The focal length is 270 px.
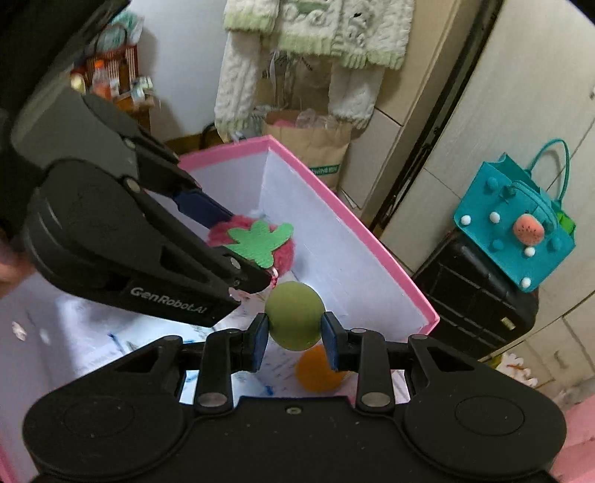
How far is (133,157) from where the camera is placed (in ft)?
0.336

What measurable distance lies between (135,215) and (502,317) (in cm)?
77.9

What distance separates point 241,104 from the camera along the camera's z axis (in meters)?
0.719

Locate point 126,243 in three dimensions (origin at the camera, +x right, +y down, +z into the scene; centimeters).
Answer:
(-4.6, -0.4, 6.8)

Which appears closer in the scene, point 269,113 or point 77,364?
point 77,364

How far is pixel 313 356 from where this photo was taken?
0.212 m

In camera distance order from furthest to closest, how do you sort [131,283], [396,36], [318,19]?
[396,36] → [318,19] → [131,283]

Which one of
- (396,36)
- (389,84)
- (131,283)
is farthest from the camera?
(389,84)

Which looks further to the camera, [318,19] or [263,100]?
[263,100]

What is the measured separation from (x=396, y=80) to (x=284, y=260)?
0.958m

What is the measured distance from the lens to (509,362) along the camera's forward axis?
754 mm

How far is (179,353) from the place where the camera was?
0.081m

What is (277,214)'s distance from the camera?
10.82 inches

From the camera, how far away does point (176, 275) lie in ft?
0.266

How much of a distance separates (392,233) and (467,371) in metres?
1.009

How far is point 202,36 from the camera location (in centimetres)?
89.2

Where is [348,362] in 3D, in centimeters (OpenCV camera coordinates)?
(2.1, 4.0, 10.0)

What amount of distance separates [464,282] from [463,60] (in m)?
0.529

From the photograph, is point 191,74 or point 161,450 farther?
point 191,74

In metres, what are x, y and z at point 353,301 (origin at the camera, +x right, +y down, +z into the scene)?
(0.050, 0.036, 0.225)

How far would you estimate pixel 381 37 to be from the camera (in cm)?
59.5

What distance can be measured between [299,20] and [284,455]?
30.83 inches

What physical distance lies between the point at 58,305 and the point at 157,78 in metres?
1.203
